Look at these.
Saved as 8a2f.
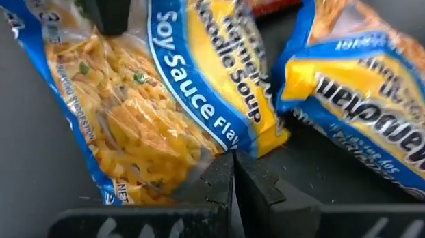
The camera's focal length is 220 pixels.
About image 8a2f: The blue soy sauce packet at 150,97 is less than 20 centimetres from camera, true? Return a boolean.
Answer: true
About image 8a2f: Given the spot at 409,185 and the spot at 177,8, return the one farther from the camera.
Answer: Of the spot at 409,185 and the spot at 177,8, the one sitting further away is the spot at 409,185.
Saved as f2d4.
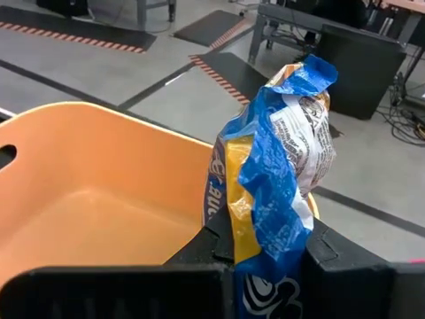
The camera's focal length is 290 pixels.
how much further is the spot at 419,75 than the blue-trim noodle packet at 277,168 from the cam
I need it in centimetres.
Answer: From the camera, the spot at 419,75 is more distant than the blue-trim noodle packet at 277,168 by 273.7 centimetres.
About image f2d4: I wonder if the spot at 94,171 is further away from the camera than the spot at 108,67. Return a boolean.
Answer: false
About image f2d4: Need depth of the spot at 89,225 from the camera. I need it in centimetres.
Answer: The spot at 89,225 sits 23.1 centimetres from the camera.
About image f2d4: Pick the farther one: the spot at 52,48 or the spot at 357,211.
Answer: Between the spot at 52,48 and the spot at 357,211, the object deeper in the scene is the spot at 52,48.
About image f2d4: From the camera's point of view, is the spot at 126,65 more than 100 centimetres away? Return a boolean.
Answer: true
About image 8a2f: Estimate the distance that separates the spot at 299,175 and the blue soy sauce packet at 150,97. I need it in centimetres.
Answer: Straight-line distance, the spot at 299,175 to the blue soy sauce packet at 150,97: 10.3 centimetres.
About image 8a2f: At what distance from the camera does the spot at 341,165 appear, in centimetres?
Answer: The distance from the camera to the spot at 341,165 comes out to 14.3 centimetres.
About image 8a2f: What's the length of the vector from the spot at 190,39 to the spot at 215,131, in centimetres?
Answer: The spot at 190,39 and the spot at 215,131 sit about 4.5 centimetres from each other.
